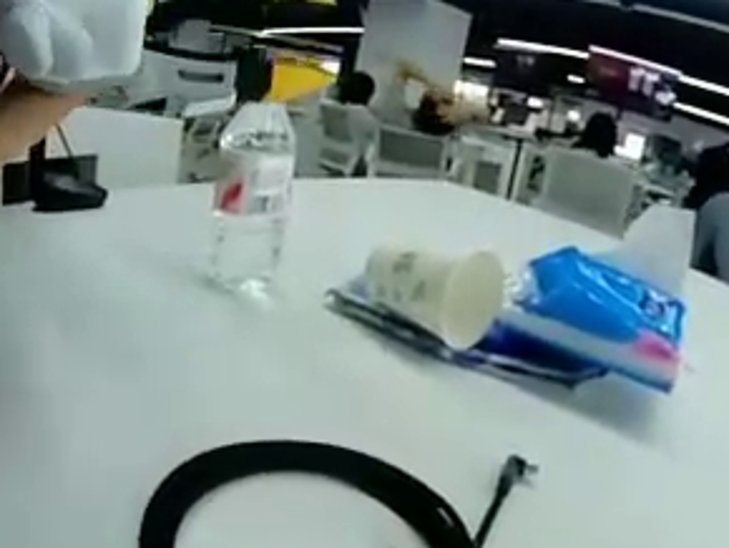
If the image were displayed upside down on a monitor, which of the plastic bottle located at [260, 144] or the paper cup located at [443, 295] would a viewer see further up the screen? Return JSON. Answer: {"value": "the paper cup"}
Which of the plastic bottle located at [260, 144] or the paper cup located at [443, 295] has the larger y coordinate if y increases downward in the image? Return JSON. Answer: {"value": "the paper cup"}
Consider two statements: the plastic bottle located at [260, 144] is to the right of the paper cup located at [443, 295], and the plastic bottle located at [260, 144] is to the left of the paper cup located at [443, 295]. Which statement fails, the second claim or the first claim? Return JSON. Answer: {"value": "the first claim"}
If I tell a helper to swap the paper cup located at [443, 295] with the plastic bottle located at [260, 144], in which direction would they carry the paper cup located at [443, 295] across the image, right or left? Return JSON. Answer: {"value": "left"}
